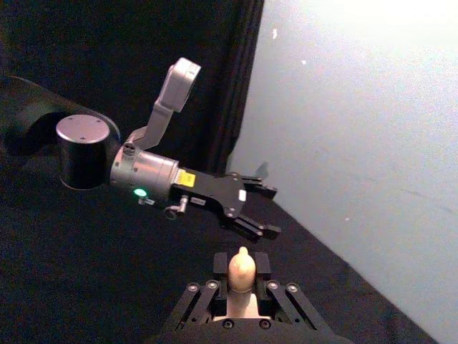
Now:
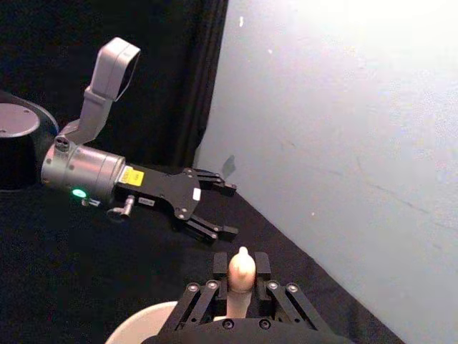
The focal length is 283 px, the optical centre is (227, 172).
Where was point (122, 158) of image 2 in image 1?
[176, 162]
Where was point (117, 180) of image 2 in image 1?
[173, 182]
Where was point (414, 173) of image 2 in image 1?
[452, 179]
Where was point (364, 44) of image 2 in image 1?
[400, 54]
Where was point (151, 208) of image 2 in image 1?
[202, 207]
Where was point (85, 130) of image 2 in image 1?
[150, 137]
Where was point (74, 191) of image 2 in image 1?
[135, 191]
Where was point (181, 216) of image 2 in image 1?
[230, 214]
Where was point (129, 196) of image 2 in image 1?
[183, 195]
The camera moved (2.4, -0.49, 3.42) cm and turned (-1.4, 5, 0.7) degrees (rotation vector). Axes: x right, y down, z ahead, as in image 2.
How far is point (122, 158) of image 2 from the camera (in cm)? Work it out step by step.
Match in image 1: (176, 162)
Lens distortion: small
Without the rotation = (176, 162) rotated by (1.4, -5, -0.7) degrees = (150, 156)
Parallax in x = 150 − 122 = 28 px
Pixels from centre = 150 − 227 = -77 px
Depth = (focal length × move right − pixels from centre × move ahead) ÷ parallax = (283 × 2.4 − (-77) × 3.42) ÷ 28 = (679.2 − (-263.34)) ÷ 28 = 942.54 ÷ 28 = 33.7 cm
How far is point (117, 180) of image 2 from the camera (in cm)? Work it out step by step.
Match in image 1: (173, 182)
Lens distortion: small
Without the rotation = (173, 182) rotated by (1.4, -5, -0.7) degrees = (147, 176)
Parallax in x = 147 − 117 = 30 px
Pixels from centre = 147 − 227 = -80 px
Depth = (focal length × move right − pixels from centre × move ahead) ÷ parallax = (283 × 2.4 − (-80) × 3.42) ÷ 30 = (679.2 − (-273.6)) ÷ 30 = 952.8 ÷ 30 = 31.8 cm
